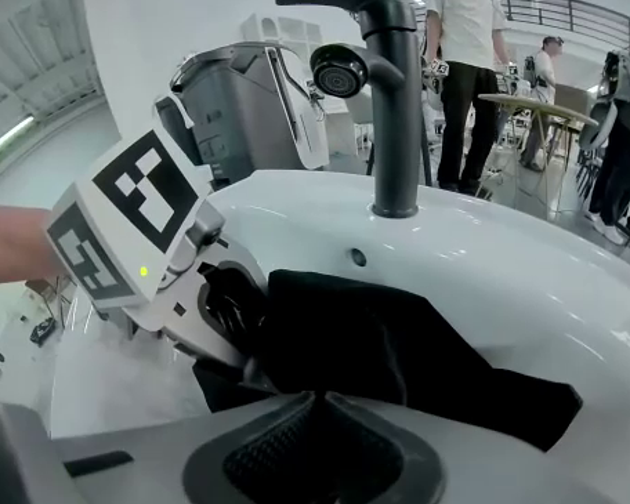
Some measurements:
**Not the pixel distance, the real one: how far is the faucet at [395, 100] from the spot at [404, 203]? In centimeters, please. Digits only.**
8.6

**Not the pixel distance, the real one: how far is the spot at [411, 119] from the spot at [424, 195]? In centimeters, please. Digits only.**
9.0

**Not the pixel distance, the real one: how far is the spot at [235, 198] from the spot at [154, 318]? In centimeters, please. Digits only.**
27.4

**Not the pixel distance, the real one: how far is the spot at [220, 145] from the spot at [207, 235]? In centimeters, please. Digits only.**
113.3

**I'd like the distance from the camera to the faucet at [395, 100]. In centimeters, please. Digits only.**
13.6

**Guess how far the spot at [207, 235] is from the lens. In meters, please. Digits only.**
0.132

